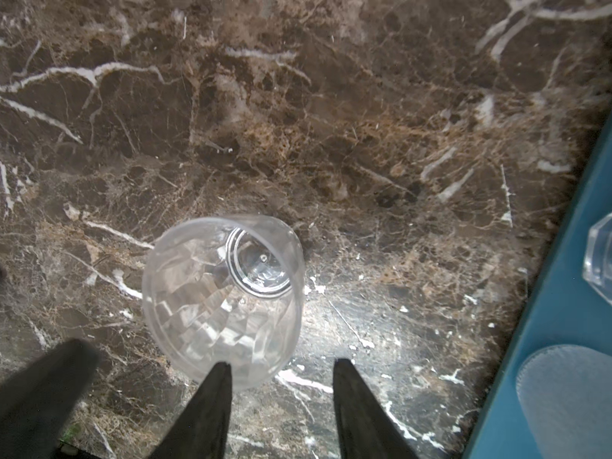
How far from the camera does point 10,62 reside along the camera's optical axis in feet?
0.600

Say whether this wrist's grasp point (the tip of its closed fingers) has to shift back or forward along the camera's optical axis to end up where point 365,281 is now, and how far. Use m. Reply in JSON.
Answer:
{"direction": "forward", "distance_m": 0.084}

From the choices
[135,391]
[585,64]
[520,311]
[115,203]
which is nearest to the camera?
[585,64]

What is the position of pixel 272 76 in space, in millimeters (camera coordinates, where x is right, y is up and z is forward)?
(-22, 92, 164)

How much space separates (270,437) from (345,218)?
0.586 ft

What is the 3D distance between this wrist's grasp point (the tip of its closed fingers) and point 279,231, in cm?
9.6

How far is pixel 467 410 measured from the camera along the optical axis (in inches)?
7.31

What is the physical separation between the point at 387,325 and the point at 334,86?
0.150 metres

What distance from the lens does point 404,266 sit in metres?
0.174

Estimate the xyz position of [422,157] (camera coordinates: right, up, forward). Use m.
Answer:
(0.069, 0.041, 0.162)

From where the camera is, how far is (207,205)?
183 millimetres

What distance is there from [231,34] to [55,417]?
0.193 m

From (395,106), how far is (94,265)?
0.258m

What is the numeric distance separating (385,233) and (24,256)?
0.313 meters

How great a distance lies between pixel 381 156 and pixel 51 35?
10.13 inches

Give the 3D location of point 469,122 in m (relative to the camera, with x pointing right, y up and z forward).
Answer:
(0.092, 0.057, 0.156)

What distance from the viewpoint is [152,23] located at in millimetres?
166

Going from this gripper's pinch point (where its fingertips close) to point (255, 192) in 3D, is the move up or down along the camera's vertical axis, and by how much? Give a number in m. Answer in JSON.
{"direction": "up", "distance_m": 0.074}

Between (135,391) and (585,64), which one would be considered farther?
(135,391)

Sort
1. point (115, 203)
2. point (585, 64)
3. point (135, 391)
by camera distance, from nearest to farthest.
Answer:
point (585, 64) → point (115, 203) → point (135, 391)

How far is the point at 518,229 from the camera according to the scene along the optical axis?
16.3 cm

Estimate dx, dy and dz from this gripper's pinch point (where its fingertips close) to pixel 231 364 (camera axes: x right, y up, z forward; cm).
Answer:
(-4.6, -4.1, 8.8)

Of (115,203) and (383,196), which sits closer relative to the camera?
(383,196)

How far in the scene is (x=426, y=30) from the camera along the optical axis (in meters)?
0.151

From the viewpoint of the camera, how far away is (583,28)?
144 millimetres

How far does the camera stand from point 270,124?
6.64 inches

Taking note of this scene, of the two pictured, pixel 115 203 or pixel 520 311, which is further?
pixel 115 203
